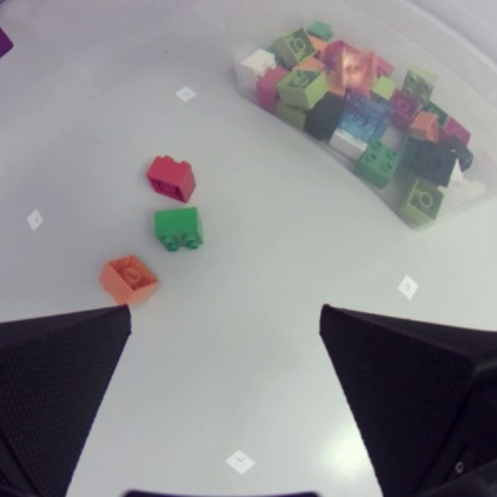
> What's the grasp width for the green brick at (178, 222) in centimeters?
Approx. 3 centimetres
